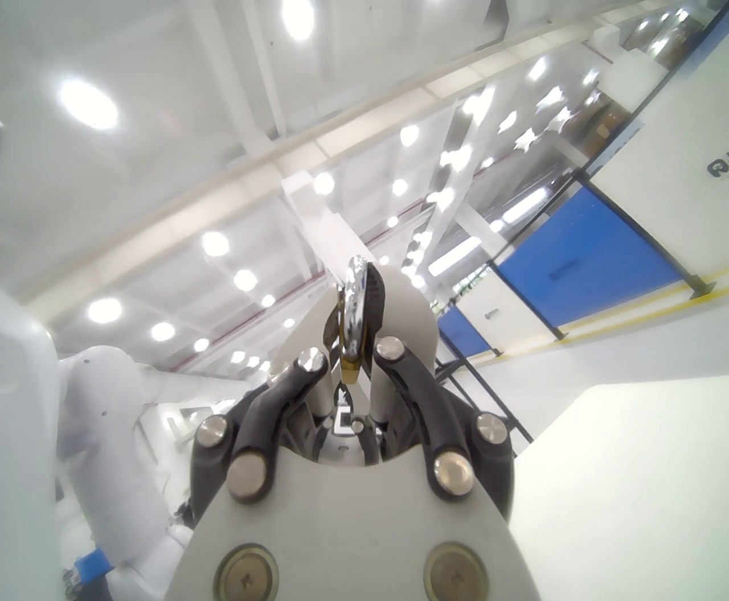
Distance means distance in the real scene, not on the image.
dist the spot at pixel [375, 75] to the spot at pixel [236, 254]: 269 cm
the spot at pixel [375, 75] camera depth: 290 cm
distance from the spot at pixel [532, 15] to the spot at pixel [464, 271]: 422 cm
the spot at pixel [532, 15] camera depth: 316 cm
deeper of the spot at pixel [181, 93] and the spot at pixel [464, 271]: The spot at pixel [464, 271]
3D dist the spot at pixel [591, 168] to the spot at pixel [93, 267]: 425 cm
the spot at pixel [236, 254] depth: 363 cm
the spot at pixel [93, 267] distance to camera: 247 cm
